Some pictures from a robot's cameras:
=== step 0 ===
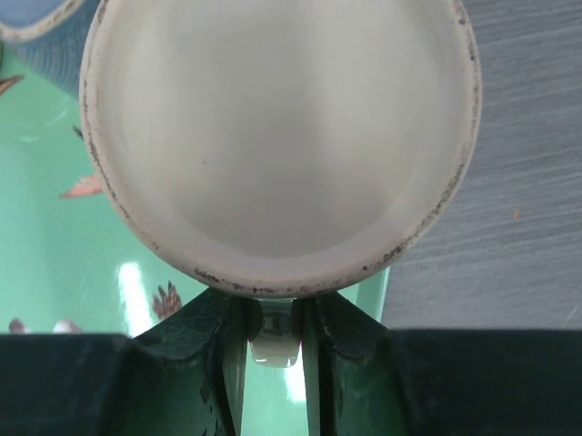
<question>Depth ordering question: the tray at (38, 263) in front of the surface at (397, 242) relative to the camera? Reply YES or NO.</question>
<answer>NO.</answer>
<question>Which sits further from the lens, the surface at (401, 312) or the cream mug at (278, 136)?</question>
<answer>The surface at (401, 312), by depth.</answer>
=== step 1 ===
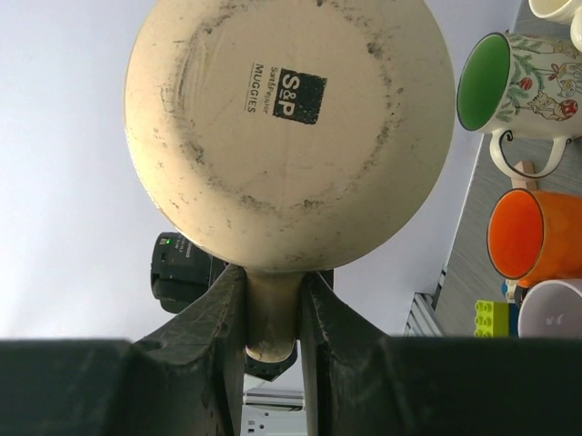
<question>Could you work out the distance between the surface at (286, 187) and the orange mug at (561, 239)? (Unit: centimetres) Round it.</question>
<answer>Best guess: 35 cm.</answer>
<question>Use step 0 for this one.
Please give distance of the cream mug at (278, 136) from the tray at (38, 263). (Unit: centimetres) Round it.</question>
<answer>Around 20 cm, point to point.</answer>
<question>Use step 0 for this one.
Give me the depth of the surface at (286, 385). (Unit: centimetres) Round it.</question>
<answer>I'd estimate 23 cm.</answer>
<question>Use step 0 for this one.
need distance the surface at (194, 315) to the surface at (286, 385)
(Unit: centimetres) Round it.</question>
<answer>That's roughly 16 cm.</answer>
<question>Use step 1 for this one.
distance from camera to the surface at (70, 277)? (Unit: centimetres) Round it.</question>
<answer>Estimated at 77 cm.</answer>
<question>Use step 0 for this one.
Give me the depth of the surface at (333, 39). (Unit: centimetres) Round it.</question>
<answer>The camera is 8 cm from the surface at (333, 39).</answer>
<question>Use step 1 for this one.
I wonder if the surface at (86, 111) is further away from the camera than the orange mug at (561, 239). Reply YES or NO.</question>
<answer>YES.</answer>
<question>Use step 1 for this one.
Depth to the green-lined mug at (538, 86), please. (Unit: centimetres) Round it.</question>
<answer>38 cm, roughly.</answer>
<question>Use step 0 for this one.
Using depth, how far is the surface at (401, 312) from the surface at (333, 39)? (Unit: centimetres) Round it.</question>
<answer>That's roughly 17 cm.</answer>
